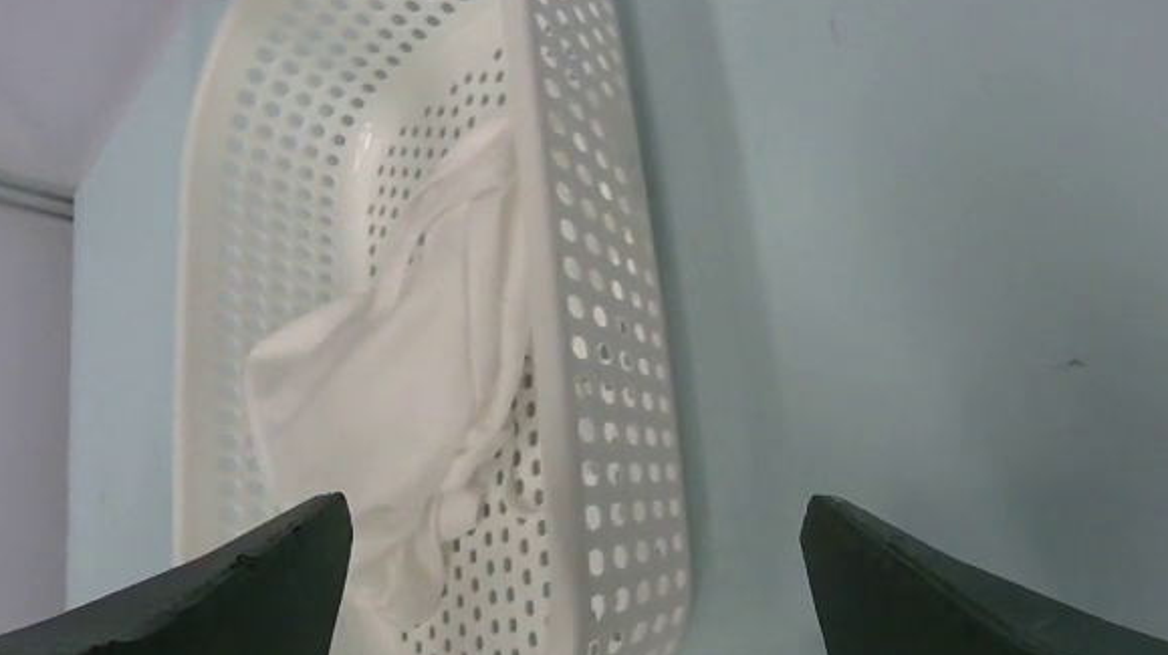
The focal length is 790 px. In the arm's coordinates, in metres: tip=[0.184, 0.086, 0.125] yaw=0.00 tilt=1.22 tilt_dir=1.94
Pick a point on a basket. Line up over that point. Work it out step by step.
Basket: at (364, 51)
Going straight down, the gripper lands at: (848, 533)
Offset right in the picture ≈ -0.211 m
Offset up in the picture ≈ 0.240 m
Picture right, in the arm's axes = (cos(yaw), sin(yaw)) = (cos(0.00), sin(0.00)) = (1.000, 0.000)
Picture up, in the arm's axes = (-sin(yaw), cos(yaw)) = (0.000, 1.000)
Move = offset right × picture right + offset up × picture up = -0.211 × (1.000, 0.000) + 0.240 × (0.000, 1.000) = (-0.211, 0.240) m
Goal = tip + move = (0.184, 0.086) + (-0.211, 0.240) = (-0.027, 0.326) m
Length of the move = √((-0.211)² + 0.240²) = 0.320 m
Lined up before the move (within 0.02 m)? 0.320 ≥ 0.02, so no
